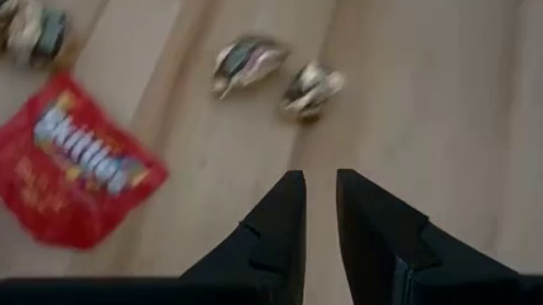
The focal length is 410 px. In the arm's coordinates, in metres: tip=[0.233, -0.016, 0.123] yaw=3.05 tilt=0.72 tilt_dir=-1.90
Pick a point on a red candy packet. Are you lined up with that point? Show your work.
Red candy packet: at (63, 165)
Going straight down, the gripper lands at: (251, 228)
Gap right in the image: about -0.099 m
Gap up in the image: about 0.028 m
Image right, in the arm's axes = (cos(yaw), sin(yaw)) = (cos(3.05), sin(3.05)) = (-0.996, 0.091)
Image up, in the arm's axes = (-sin(yaw), cos(yaw)) = (-0.091, -0.996)
Move = gap right * image right + gap up * image up = -0.099 * (-0.996, 0.091) + 0.028 * (-0.091, -0.996) = (0.096, -0.037) m
Target = tip + move = (0.233, -0.016) + (0.096, -0.037) = (0.329, -0.053) m
Length of the move = sqrt(0.096^2 + (-0.037)^2) = 0.103 m
Lined up (within 0.02 m)? 0.103 >= 0.02, so no
